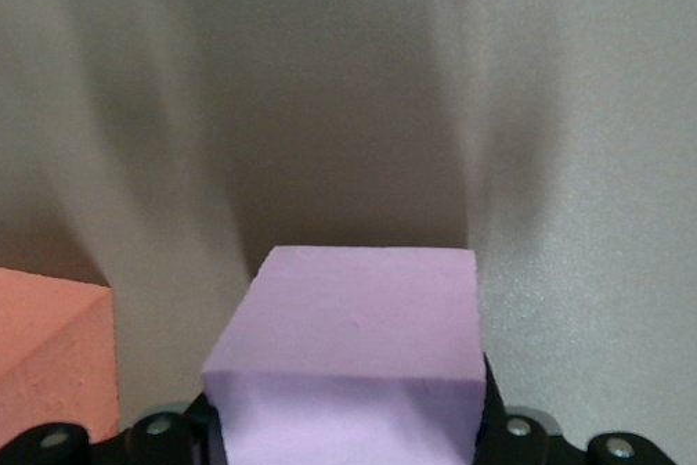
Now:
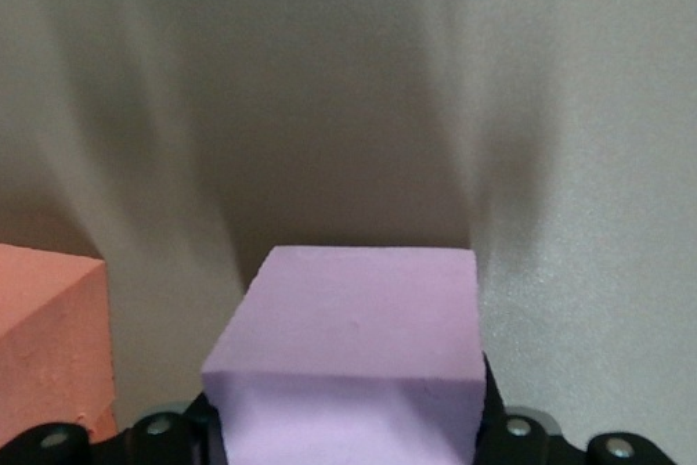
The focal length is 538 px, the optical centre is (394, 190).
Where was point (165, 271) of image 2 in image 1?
[168, 299]
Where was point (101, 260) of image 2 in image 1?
[107, 288]
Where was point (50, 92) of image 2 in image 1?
[61, 130]
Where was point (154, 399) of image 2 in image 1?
hidden
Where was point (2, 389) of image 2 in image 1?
[14, 415]
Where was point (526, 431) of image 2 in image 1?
on the gripper
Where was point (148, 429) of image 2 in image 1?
on the gripper
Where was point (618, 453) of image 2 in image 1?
on the gripper
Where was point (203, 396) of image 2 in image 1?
on the gripper
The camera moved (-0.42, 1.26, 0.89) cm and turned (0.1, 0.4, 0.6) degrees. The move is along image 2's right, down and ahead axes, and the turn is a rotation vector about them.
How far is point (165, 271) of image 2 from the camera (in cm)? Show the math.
In image 1: (168, 299)
Lens distortion: small
Corrected for the turn = (168, 299) rotated by (-0.1, -0.4, -0.6) degrees = (165, 303)
Parallax in y = 303 - 271 = 32 px
Pixels from centre = 303 - 190 = 113 px
Depth = (focal length * move down - pixels from centre * move ahead) / parallax = (538 * 1.26 - 113 * 0.89) / 32 = (677.88 - 100.57) / 32 = 577.31 / 32 = 18.0 cm
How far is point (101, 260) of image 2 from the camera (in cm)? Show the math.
In image 1: (107, 288)
Lens distortion: small
Corrected for the turn = (107, 288) rotated by (-0.1, -0.4, -0.6) degrees = (103, 292)
Parallax in y = 292 - 260 = 32 px
Pixels from centre = 292 - 190 = 102 px
Depth = (focal length * move down - pixels from centre * move ahead) / parallax = (538 * 1.26 - 102 * 0.89) / 32 = (677.88 - 90.78) / 32 = 587.1 / 32 = 18.3 cm
